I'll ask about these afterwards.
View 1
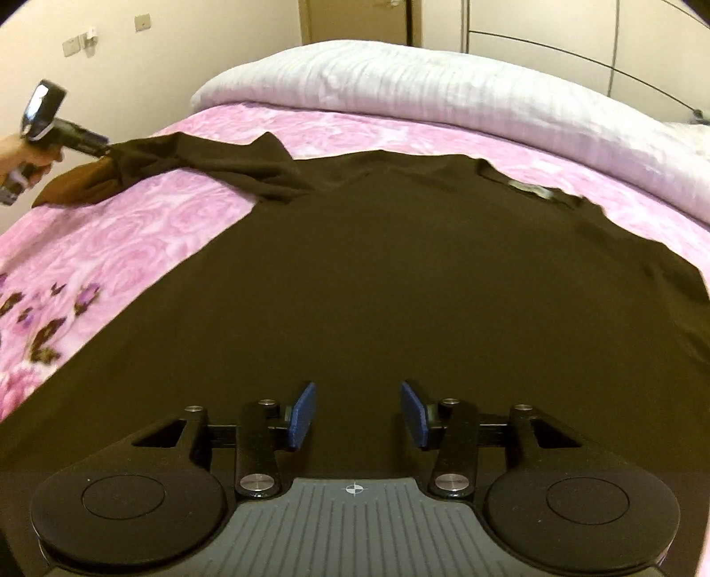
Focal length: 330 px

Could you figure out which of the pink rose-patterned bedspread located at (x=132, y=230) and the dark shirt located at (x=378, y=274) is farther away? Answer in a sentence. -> My answer is the pink rose-patterned bedspread.
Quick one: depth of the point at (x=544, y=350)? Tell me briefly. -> Roughly 195 mm.
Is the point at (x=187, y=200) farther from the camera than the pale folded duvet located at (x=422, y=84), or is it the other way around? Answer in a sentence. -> It would be the pale folded duvet located at (x=422, y=84).
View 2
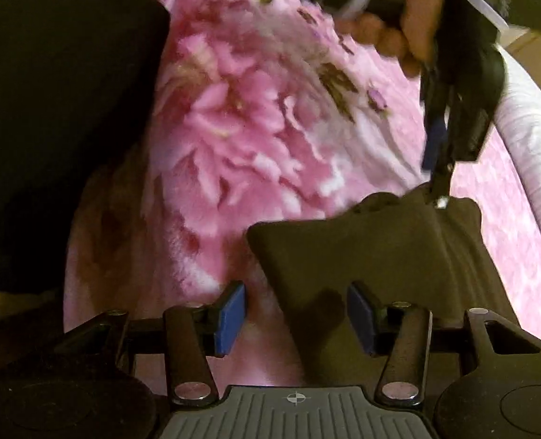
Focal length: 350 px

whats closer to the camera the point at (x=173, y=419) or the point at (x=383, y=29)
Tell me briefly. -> Looks like the point at (x=173, y=419).
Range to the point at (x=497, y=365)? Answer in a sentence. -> Its depth is about 58 mm.
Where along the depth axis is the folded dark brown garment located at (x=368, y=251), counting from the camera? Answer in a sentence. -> The folded dark brown garment located at (x=368, y=251) sits about 202 mm away.
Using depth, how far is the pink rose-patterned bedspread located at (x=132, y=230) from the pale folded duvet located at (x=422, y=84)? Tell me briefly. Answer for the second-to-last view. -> ~565 mm
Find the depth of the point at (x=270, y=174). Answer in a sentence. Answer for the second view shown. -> The point at (x=270, y=174) sits about 213 mm away.
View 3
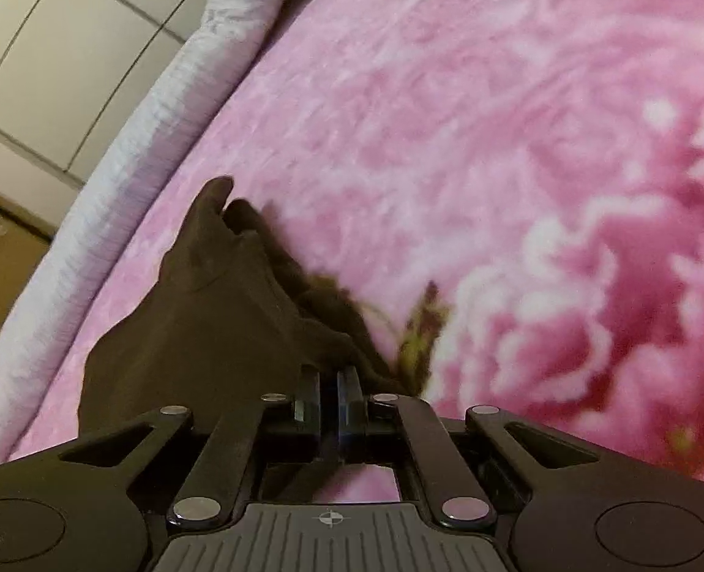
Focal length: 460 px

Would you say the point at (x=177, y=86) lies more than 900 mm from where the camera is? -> No
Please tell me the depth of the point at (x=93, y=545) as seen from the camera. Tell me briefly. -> About 45 mm from the camera.
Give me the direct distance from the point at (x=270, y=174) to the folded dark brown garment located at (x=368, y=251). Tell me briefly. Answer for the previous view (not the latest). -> Around 75 mm, point to point.
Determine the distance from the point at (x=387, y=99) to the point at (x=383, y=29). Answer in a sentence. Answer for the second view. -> The distance is about 189 mm.
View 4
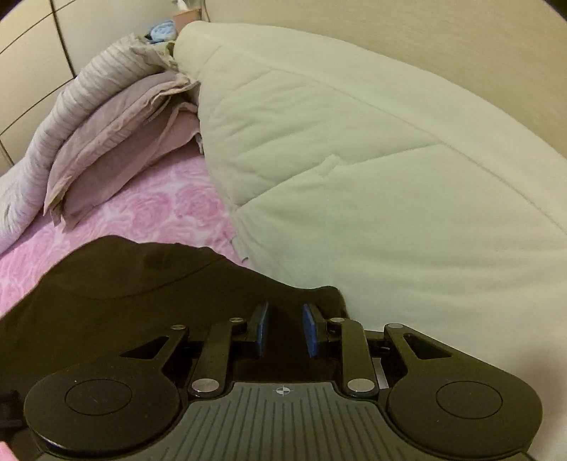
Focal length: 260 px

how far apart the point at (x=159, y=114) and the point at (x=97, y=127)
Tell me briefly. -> ~144 mm
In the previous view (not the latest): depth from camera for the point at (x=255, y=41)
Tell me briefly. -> Roughly 666 mm from the viewpoint.
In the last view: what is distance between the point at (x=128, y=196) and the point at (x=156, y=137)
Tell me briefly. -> Close to 159 mm.
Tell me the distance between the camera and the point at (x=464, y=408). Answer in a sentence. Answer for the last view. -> Its depth is about 42 mm.
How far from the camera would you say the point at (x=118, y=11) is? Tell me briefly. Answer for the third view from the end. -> Depth: 207 mm.
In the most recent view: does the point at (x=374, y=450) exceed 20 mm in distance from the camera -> Yes
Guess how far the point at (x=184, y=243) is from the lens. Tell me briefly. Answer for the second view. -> Somewhere near 168 mm.
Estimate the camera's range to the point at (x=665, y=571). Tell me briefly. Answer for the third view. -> 39 mm or so.
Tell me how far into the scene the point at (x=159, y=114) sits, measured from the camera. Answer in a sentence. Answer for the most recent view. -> I'd estimate 454 mm.
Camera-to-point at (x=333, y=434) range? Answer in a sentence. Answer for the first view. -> The camera is 164 mm from the point at (x=333, y=434).
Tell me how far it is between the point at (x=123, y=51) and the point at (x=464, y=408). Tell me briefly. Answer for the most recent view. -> Best guess: 687 mm.
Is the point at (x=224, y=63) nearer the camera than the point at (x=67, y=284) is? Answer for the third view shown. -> Yes
